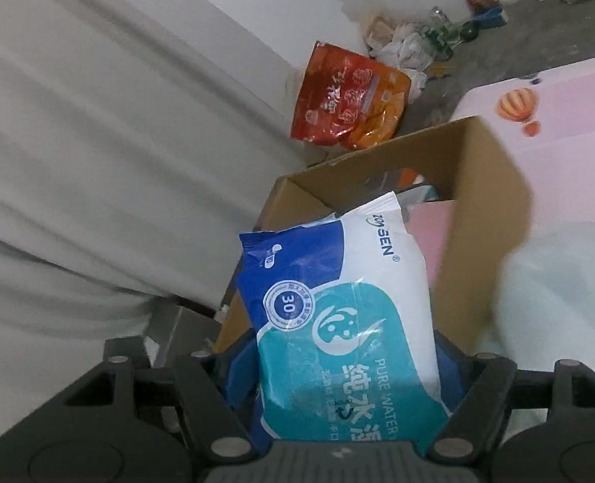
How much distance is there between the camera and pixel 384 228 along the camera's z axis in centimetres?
11.1

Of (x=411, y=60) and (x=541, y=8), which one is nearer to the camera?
(x=541, y=8)

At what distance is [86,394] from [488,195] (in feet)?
0.953

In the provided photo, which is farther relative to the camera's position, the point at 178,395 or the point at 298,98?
the point at 298,98

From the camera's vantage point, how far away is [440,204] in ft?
1.140

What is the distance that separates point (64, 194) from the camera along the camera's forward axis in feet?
3.609

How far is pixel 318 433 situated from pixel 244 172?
1.457 m

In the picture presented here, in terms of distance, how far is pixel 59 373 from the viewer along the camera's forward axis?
3.751 ft

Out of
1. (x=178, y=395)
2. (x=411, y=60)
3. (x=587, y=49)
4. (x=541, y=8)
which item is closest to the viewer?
(x=178, y=395)

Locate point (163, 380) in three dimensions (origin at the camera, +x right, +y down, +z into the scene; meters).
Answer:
(-0.032, 0.031, 0.079)

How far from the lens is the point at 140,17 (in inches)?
46.68

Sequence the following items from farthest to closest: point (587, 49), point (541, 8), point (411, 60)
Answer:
point (411, 60) → point (541, 8) → point (587, 49)

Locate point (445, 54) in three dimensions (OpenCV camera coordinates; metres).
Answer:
(0.596, -0.796, 1.364)

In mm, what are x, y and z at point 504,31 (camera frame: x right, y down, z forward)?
(778, -839, 1154)

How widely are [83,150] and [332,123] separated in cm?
93.1

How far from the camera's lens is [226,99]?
1.472 meters

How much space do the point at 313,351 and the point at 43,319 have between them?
138.4 centimetres

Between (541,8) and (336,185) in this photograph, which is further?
(541,8)

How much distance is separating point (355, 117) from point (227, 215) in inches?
24.32

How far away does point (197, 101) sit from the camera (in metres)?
1.402

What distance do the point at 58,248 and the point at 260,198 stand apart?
808 millimetres

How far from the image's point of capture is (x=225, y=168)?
144.8 centimetres

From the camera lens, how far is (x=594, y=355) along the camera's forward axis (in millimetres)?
135
